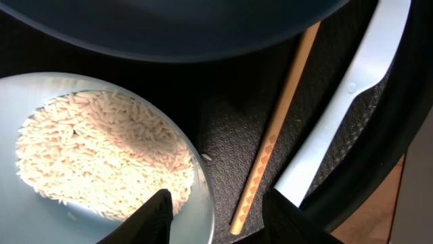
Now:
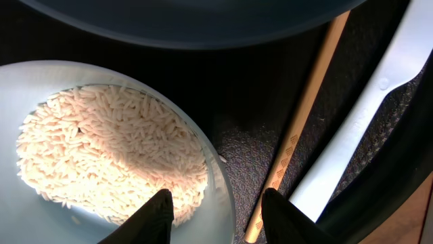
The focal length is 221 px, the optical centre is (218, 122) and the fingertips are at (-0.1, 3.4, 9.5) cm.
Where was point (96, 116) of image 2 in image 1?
[90, 119]
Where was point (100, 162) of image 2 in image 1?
[94, 161]
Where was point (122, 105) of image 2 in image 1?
[114, 109]
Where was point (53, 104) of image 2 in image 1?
[50, 108]
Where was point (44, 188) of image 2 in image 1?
[42, 186]
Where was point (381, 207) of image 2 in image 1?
[353, 199]
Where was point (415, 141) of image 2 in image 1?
[382, 139]
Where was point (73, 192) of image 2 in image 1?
[69, 189]
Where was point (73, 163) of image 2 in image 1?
[69, 163]
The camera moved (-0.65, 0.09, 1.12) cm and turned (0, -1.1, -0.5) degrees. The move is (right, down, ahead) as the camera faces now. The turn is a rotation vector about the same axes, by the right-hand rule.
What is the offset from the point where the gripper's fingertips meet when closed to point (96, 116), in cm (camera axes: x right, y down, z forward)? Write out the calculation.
Match in image 1: (90, 119)
Lens distortion: small
Without the rotation = (90, 119) rotated by (0, 1.1, 0.5) degrees = (96, 118)
Parallax in y = 118 - 116 = 2 px, too small to triangulate
Depth by eye ~ 10.1 cm
Right of the camera = (x - centre x) * depth / focal length = (96 - 218) * 10.1 / 221 = -5.6 cm
Down from the camera = (y - centre y) * depth / focal length = (116 - 122) * 10.1 / 221 = -0.3 cm
From the fingertips = (right, down, depth) - fingertips = (-5.6, -0.3, 10.1) - (-0.1, 3.4, 9.5) = (-5.5, -3.7, 0.6) cm
Is that point where the fingertips would close? no
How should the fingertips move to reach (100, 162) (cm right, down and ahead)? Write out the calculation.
Match in image 1: (94, 161)
Lens distortion: small
Without the rotation = (94, 161) rotated by (0, 1.1, 0.5) degrees = (99, 160)
Parallax in y = 160 - 162 = -2 px, too small to triangulate
Depth by eye ~ 11.3 cm
Right of the camera = (x - centre x) * depth / focal length = (100 - 218) * 11.3 / 221 = -6.0 cm
Down from the camera = (y - centre y) * depth / focal length = (162 - 122) * 11.3 / 221 = 2.0 cm
From the fingertips = (right, down, depth) - fingertips = (-6.0, 2.0, 11.3) - (-0.1, 3.4, 9.5) = (-5.9, -1.4, 1.8) cm
Is that point where the fingertips would close? no
